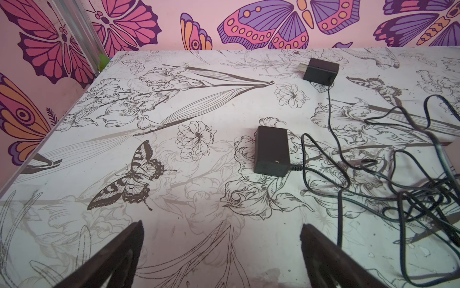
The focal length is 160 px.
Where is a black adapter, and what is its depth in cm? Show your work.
Position in the image: (272, 160)
Endpoints: (272, 175), (274, 127)
Size in the image = sqrt((274 - 272)**2 + (175 - 127)**2) = 48 px
Physical size ~ 5.4 cm
Depth = focal length * physical size / size in the image = 160 * 5.4 / 48 = 18.0 cm
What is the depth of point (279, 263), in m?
0.136
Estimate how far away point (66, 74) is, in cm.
33.0
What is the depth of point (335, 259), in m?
0.066
